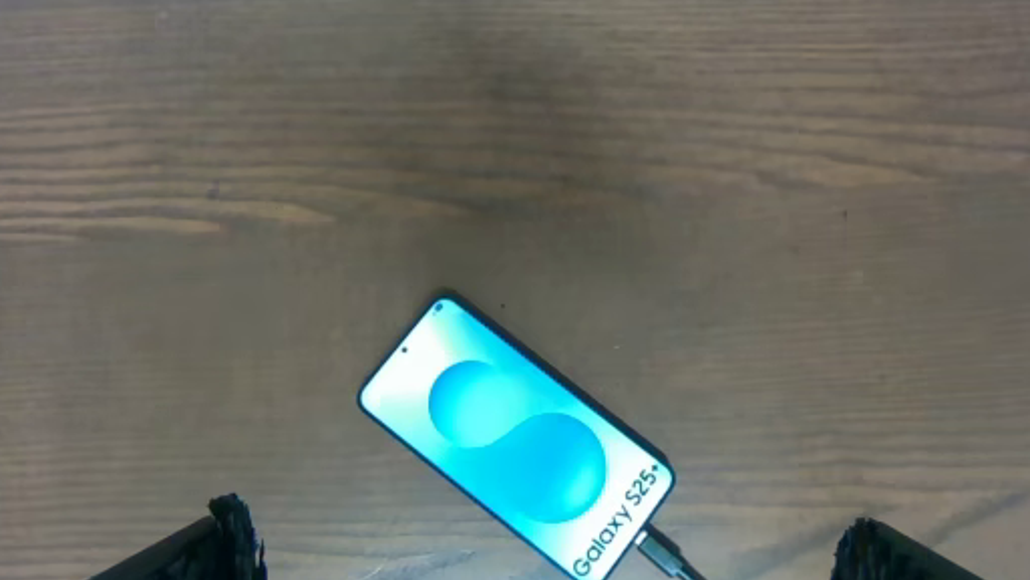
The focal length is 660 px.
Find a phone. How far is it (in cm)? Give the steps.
Location: (503, 425)
Endpoints: (399, 343), (638, 533)
Apparent span = √((638 - 399)² + (533 - 343)²) = 305 px
Physical span ≈ 15.5 cm
Depth = focal length · physical span / apparent span = 660 · 15.5 / 305 = 33.5 cm
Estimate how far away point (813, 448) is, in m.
0.35
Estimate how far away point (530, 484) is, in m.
0.33
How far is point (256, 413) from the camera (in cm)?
33.8
